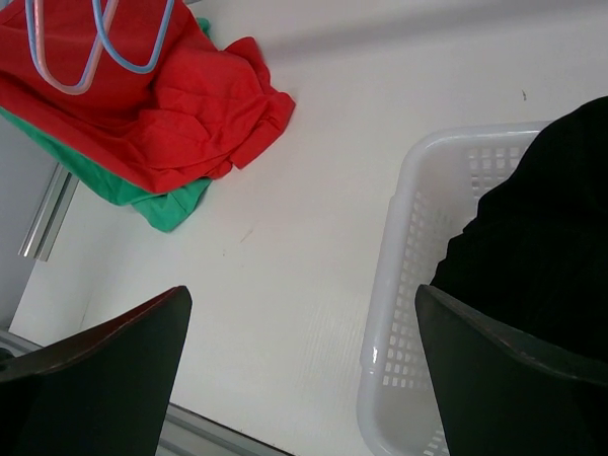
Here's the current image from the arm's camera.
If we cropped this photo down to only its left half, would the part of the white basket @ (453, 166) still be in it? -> no
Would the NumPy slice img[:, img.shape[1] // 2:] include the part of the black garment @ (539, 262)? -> yes
